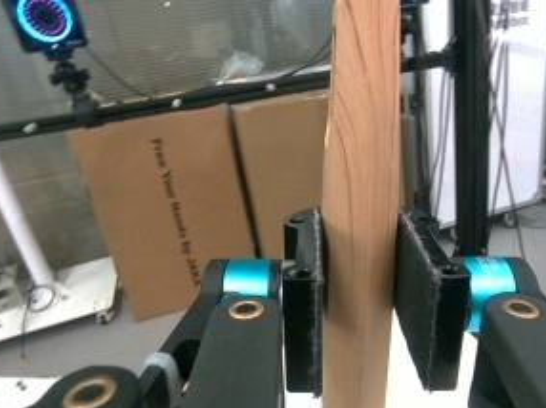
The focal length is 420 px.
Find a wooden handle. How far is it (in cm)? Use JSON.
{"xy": [361, 161], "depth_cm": 9.4}
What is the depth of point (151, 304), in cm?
193.9
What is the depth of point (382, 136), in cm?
9.4
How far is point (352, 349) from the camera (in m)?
0.108
